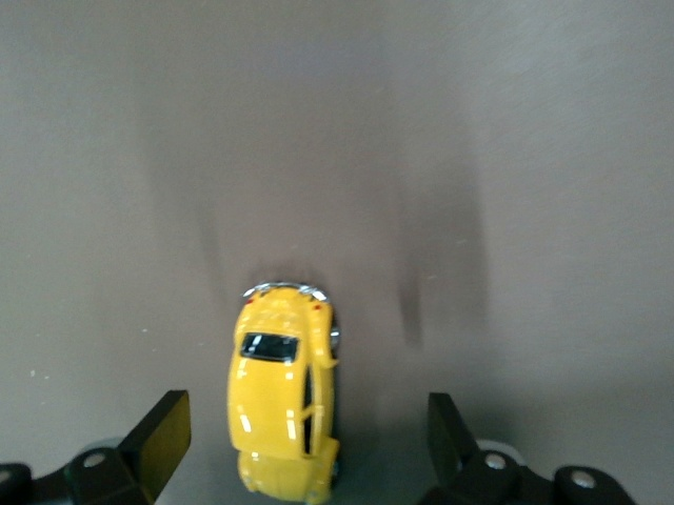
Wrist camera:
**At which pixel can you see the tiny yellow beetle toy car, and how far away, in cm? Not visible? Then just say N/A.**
(285, 395), 17.1 centimeters

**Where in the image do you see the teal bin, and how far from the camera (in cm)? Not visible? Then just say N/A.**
N/A

